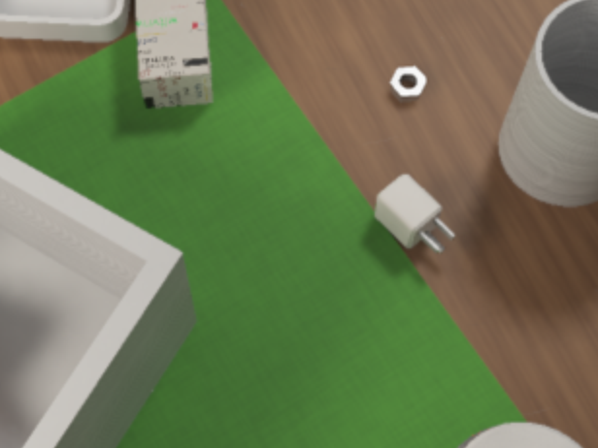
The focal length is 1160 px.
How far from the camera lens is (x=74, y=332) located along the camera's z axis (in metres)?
0.702

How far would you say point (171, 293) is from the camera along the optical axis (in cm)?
62.0

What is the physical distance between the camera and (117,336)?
0.581 m

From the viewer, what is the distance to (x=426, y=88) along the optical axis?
2.540 ft
